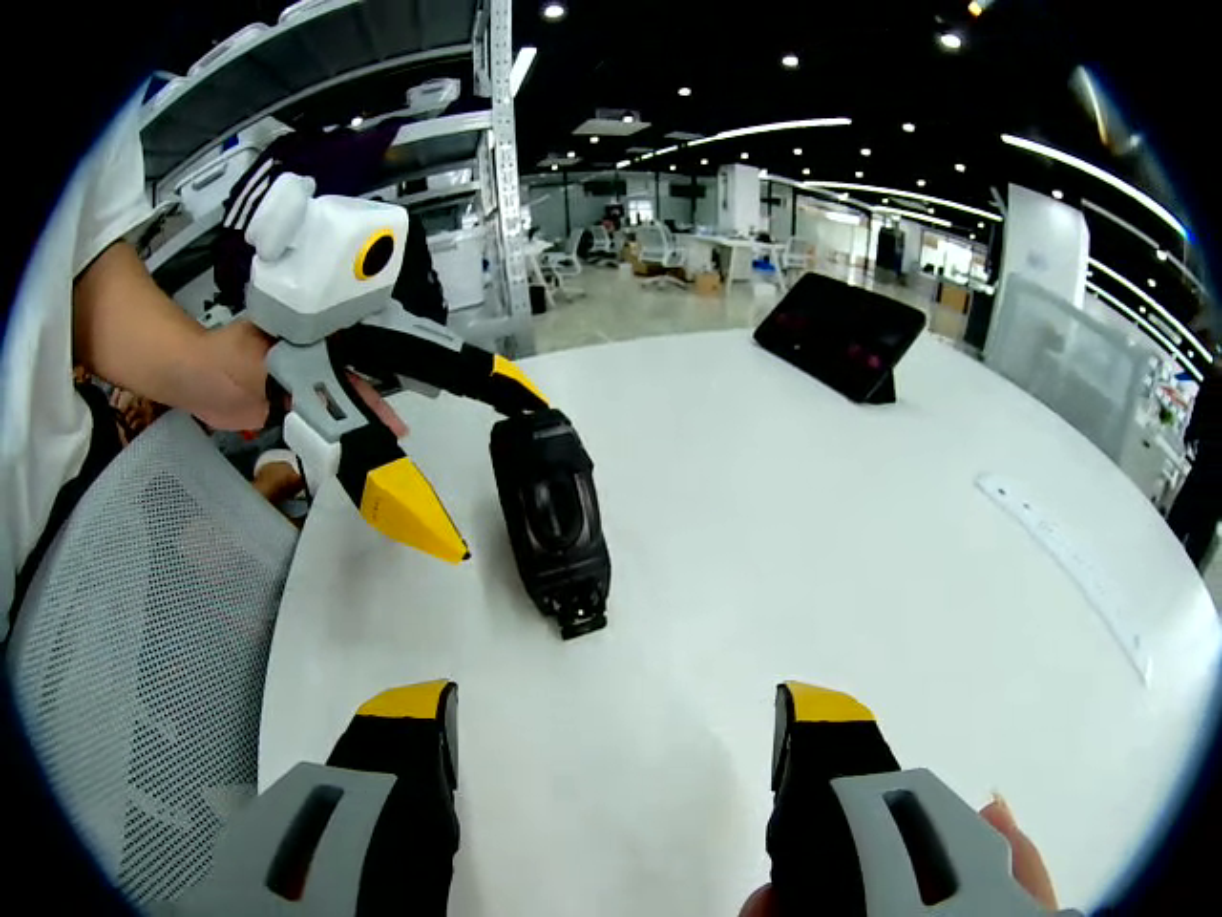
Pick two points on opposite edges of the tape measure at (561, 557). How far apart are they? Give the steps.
True span ≈ 11.2 cm
Edge pixels: (532, 416), (578, 635)
Span in the image = √((578 − 532)² + (635 − 416)²) = 224 px
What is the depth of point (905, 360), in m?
0.522
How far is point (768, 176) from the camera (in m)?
4.307
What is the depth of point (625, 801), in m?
0.127
